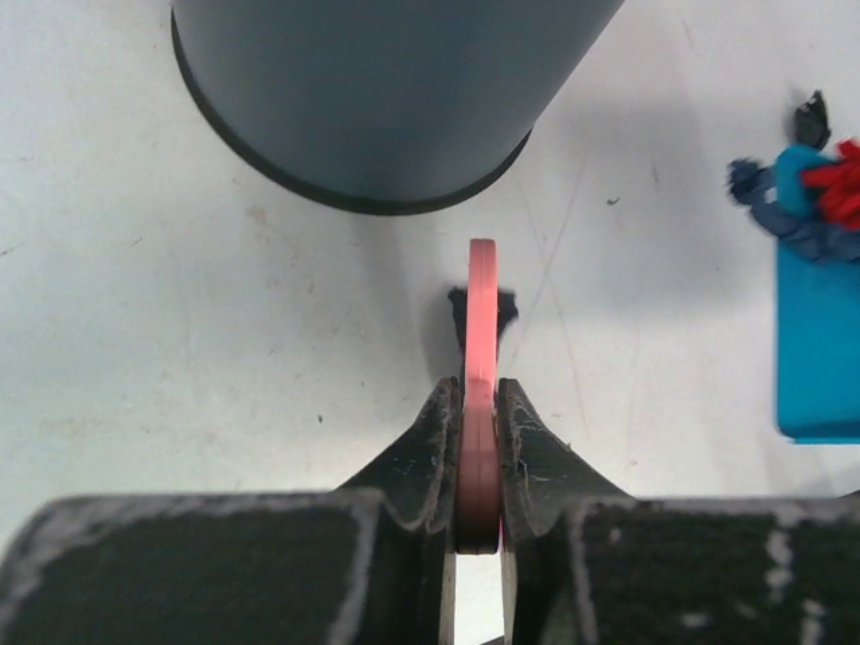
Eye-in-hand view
**Question:** how far left or right do the fingers have to go to be in line with the red scrap at (853, 182)
**Answer:** Maybe 15.3 cm right.

**Question:** Along the approach axis only, how far from the fingertips to the red scrap at (853, 182)?
**Answer:** 11.6 cm ahead.

